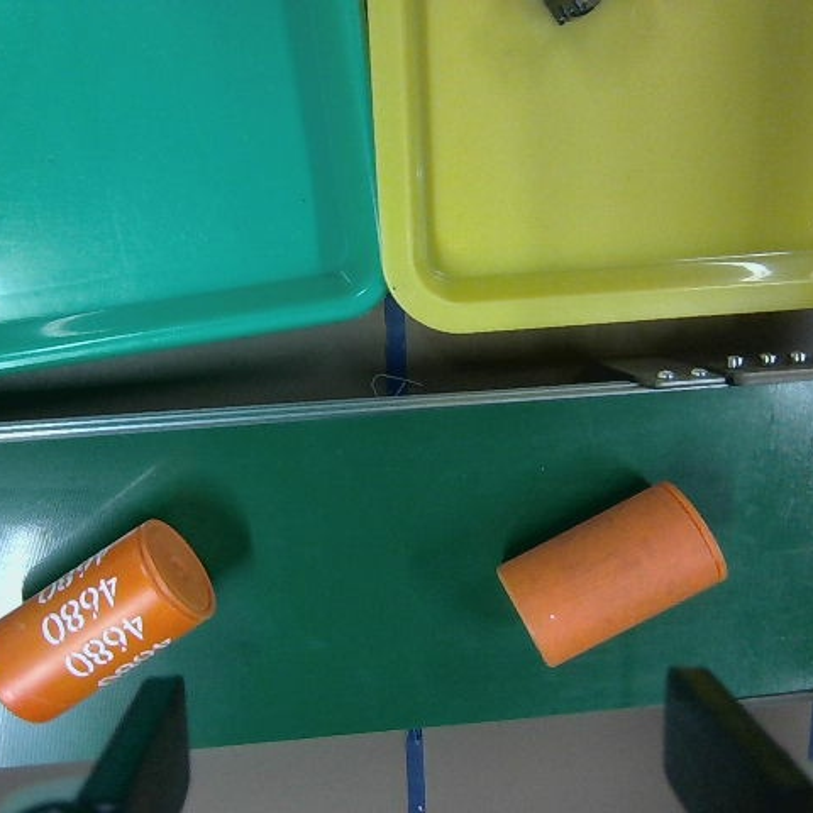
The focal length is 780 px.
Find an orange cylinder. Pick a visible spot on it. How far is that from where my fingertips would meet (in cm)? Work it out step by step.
Where the fingertips would meet: pixel (422, 695), depth ≈ 16.0 cm
Orange cylinder: pixel (131, 600), depth ≈ 29.5 cm
Forward = object depth − fingertip depth = 29.5 − 16.0 = 13.5 cm
Right of the fingertips ≈ -10.0 cm
Down from the fingertips ≈ 1.5 cm
Straight-line distance = √(forward² + right² + down²) = √(13.5² + (-10.0)² + 1.5²) = 16.9 cm
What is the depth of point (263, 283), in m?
0.373
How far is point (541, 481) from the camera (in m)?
0.336
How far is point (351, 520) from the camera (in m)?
0.332
